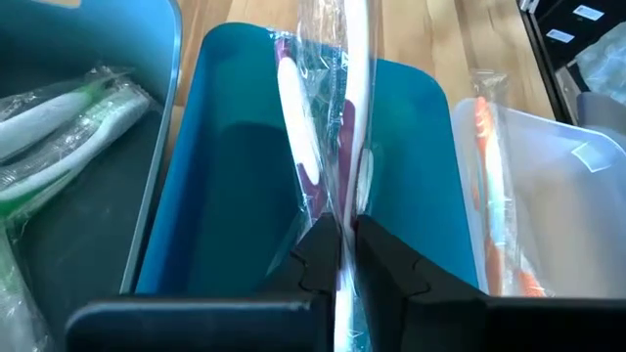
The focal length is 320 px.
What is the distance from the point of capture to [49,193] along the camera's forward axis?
0.14 m

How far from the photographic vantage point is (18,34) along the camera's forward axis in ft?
0.50

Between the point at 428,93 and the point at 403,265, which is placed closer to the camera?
the point at 403,265

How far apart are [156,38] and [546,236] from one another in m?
0.29

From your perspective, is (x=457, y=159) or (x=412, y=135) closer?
(x=457, y=159)

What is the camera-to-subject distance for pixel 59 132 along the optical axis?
0.14 meters

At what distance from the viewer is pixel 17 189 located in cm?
12.5

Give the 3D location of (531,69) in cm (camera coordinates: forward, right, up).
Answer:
(33.5, 23.2, 11.6)

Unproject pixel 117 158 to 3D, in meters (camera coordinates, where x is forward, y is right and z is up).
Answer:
(0.170, -0.107, 0.011)

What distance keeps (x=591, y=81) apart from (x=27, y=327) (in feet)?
7.65

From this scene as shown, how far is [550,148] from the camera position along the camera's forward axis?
0.696 ft

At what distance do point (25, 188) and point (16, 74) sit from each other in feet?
0.25

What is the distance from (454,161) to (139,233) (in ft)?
0.47

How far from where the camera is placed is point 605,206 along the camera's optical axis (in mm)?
209

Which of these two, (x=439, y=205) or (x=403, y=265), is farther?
(x=439, y=205)

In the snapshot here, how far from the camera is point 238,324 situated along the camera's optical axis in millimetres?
35

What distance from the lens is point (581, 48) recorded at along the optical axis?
1.760ft
